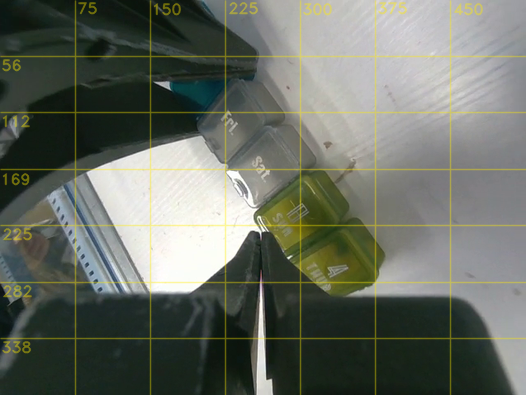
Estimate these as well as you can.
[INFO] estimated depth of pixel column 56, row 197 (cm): 38
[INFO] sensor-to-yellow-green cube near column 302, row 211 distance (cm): 15
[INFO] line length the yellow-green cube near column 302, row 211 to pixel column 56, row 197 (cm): 35
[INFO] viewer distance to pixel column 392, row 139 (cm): 14
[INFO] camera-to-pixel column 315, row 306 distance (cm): 3
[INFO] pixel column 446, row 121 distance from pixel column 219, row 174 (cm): 13
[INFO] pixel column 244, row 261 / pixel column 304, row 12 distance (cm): 12
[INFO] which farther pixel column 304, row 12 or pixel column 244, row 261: pixel column 304, row 12
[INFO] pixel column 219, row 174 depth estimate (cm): 21
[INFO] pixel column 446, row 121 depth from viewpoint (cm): 13
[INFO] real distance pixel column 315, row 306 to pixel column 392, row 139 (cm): 12
